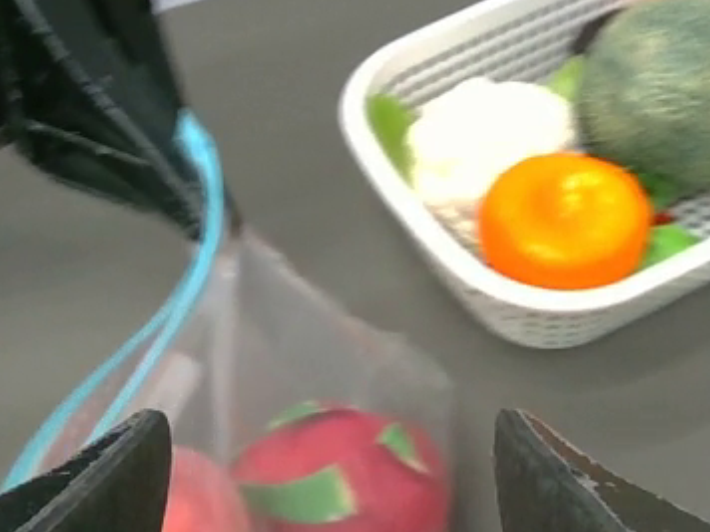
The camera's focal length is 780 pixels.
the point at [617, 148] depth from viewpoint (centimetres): 46.9
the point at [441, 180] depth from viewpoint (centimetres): 47.8
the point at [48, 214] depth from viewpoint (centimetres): 58.2
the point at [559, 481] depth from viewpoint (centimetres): 10.6
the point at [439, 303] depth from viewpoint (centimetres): 49.7
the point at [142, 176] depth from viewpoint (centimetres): 27.1
